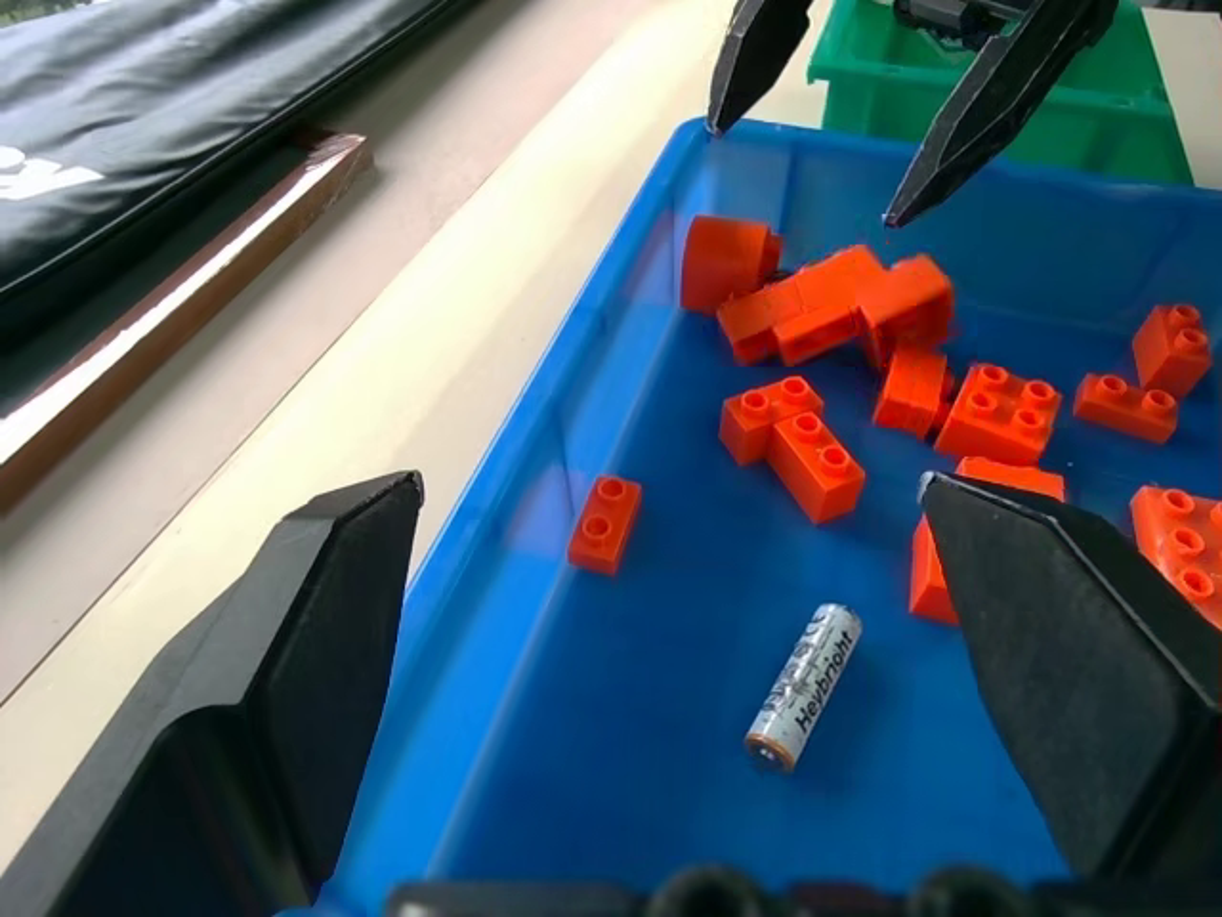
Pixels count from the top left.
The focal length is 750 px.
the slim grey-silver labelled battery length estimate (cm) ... 4.8
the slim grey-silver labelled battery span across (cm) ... 1.3
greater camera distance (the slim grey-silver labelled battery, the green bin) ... green bin
